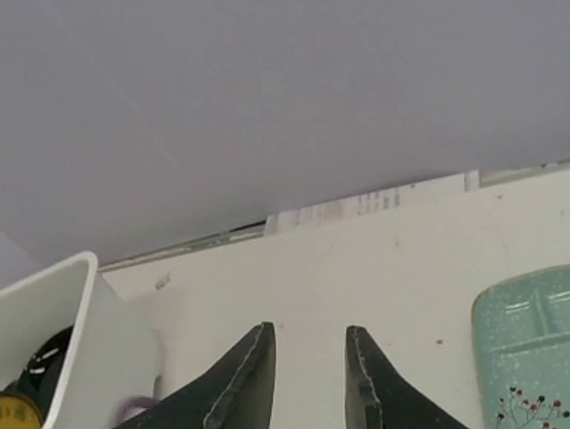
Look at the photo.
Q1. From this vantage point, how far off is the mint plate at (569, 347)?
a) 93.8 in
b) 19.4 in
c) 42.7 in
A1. b

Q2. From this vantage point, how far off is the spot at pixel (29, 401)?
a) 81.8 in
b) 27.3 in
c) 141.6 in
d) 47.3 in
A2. b

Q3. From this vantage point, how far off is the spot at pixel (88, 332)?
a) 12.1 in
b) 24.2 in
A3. b

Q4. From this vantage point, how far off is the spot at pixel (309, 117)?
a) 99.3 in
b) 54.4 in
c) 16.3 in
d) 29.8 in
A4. d

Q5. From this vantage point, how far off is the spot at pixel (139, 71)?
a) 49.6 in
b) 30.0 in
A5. b

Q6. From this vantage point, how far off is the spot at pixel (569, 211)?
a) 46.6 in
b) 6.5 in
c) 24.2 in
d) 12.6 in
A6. c

